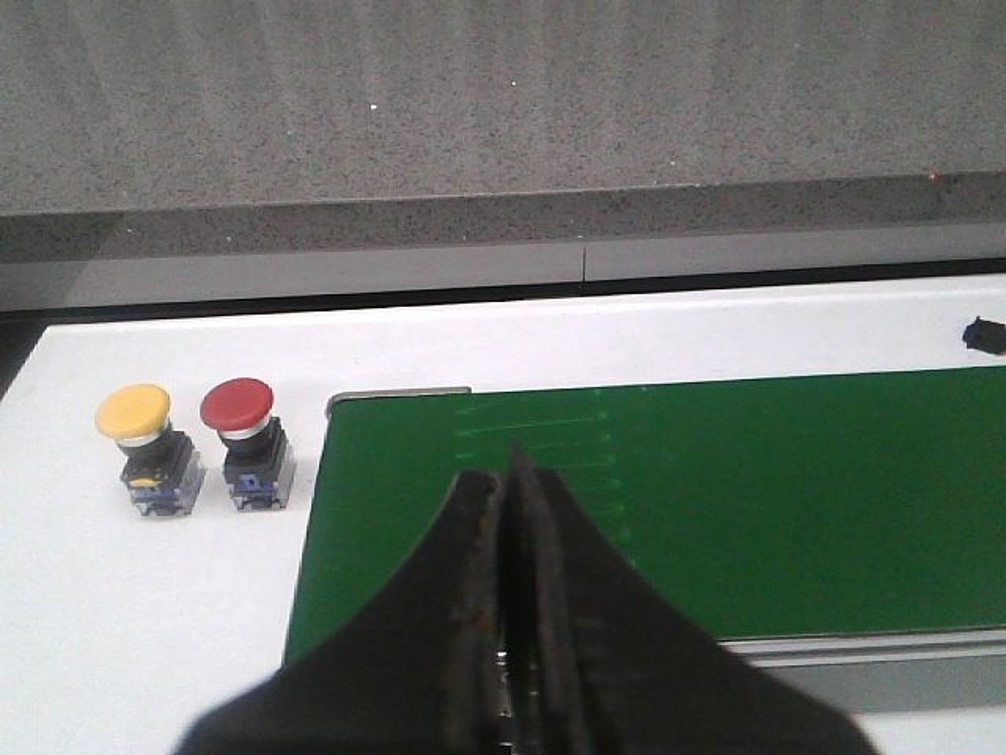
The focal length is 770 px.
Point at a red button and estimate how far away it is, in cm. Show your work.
Position in the image: (239, 401)
Endpoints: (201, 405), (272, 405)
Apparent size = 272 - 201 = 71 px
Real size ≈ 3.8 cm
Distance = focal length × real size / apparent size = 770 × 3.8 / 71 = 41.2 cm
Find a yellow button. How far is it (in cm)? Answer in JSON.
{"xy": [134, 412], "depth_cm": 41.4}
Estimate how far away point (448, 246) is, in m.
0.567
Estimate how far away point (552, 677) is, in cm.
7.4
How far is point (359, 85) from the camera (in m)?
0.686
